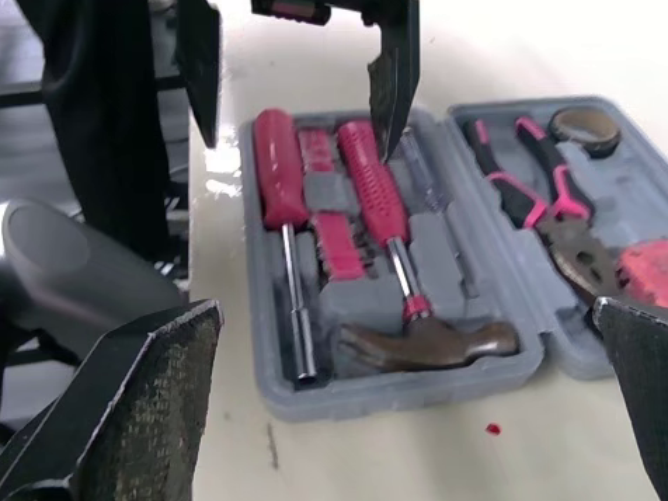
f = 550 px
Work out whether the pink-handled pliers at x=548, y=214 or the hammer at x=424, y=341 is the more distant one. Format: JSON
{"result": "pink-handled pliers"}
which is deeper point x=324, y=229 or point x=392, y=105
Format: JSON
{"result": "point x=324, y=229"}
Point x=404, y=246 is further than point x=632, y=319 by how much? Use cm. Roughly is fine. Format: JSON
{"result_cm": 19}
